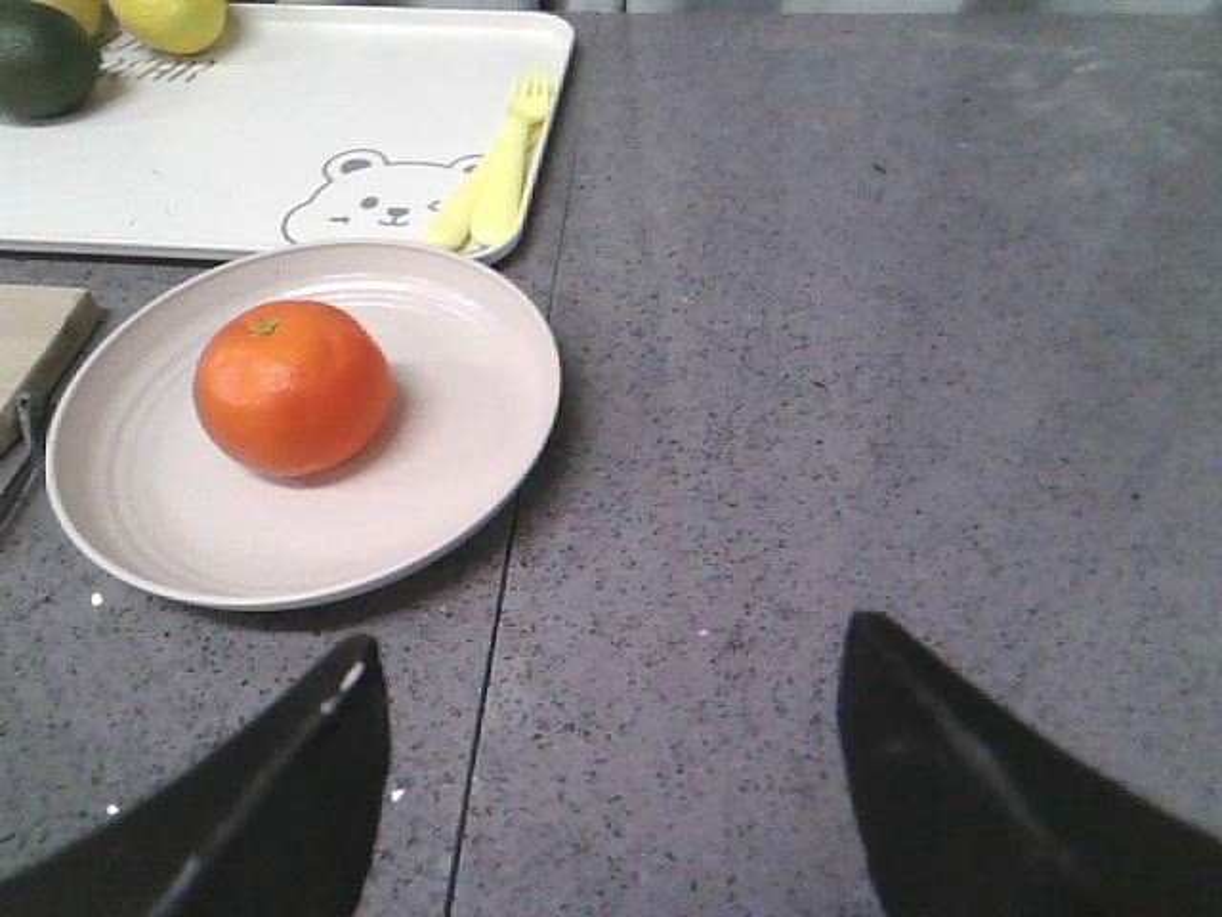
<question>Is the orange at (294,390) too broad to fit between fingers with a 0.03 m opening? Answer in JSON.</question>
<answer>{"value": true}</answer>
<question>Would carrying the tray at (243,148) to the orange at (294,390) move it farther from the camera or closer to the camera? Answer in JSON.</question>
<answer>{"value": "closer"}</answer>
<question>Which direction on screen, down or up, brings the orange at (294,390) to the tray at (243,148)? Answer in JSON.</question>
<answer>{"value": "up"}</answer>
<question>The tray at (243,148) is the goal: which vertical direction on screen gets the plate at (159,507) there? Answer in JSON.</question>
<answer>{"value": "up"}</answer>
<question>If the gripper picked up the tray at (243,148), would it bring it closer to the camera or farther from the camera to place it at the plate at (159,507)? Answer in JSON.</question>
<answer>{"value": "closer"}</answer>
